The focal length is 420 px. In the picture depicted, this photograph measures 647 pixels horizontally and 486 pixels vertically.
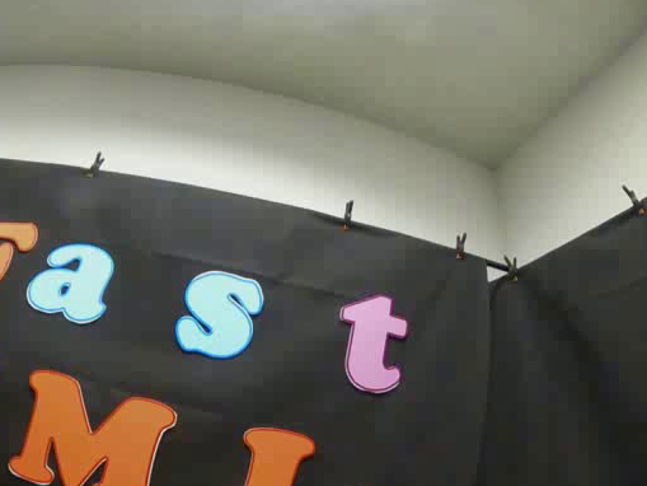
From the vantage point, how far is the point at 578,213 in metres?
1.586

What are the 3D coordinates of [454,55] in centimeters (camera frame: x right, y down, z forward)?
(72.0, -114.9, 187.0)

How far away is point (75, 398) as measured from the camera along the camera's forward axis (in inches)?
24.91

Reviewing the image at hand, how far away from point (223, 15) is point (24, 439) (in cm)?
227.2

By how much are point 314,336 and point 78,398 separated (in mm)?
521

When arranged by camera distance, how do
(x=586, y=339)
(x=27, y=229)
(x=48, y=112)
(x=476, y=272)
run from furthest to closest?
(x=48, y=112) → (x=476, y=272) → (x=27, y=229) → (x=586, y=339)

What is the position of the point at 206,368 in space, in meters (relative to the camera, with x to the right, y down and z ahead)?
(-0.233, 0.282, 0.752)

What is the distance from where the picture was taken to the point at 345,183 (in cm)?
205.5

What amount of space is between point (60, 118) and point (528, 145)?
2.622 meters

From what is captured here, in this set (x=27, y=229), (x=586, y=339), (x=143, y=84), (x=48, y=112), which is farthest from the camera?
(x=143, y=84)

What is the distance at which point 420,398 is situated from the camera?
2.682 ft

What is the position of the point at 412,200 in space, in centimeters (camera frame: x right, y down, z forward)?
(46.9, -26.4, 210.3)

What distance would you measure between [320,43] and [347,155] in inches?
28.89

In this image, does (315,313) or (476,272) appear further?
(476,272)

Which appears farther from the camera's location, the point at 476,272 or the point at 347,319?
the point at 476,272

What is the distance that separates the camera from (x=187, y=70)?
2.226 m

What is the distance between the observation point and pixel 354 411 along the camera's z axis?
77.7cm

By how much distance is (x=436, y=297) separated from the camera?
38.75 inches

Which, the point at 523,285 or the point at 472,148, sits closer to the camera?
the point at 523,285

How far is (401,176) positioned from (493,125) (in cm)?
72.0

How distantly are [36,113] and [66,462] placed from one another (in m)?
2.157

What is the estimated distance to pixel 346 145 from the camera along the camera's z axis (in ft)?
7.280

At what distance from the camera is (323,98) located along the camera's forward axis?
233.4 centimetres
